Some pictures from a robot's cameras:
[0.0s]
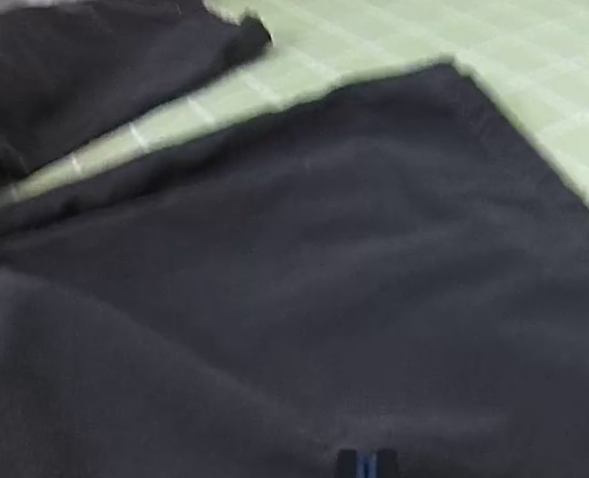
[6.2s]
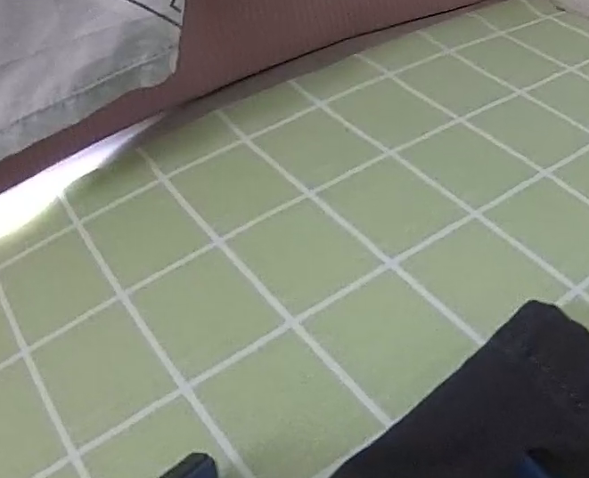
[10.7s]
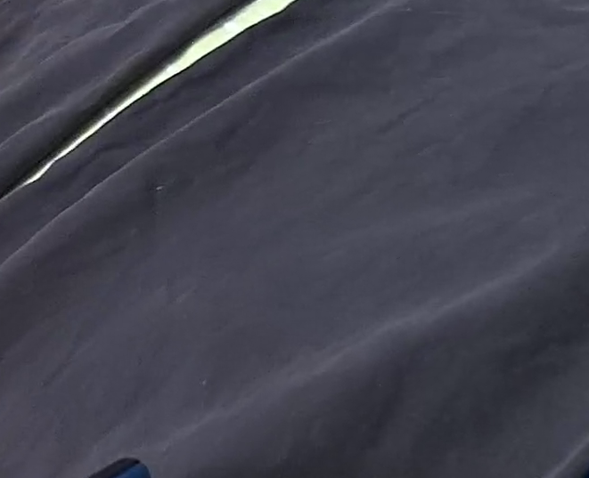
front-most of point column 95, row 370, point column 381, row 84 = Point column 95, row 370
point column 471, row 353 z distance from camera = 6 inches
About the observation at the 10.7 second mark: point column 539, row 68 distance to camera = 9 inches
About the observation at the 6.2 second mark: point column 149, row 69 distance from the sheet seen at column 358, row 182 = 4 inches
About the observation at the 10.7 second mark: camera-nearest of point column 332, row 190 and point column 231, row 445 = Point column 231, row 445
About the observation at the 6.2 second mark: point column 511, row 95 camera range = 12 inches
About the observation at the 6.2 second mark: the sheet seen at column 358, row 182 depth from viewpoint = 10 inches
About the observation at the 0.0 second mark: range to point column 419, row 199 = 11 inches
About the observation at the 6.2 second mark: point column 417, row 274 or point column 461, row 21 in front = Point column 417, row 274
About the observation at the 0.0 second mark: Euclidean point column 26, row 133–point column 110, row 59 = 4 inches
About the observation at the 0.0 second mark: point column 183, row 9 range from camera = 19 inches
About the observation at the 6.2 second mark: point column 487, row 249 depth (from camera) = 9 inches
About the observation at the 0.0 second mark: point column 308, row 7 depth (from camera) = 19 inches
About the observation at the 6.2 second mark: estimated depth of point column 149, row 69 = 10 inches
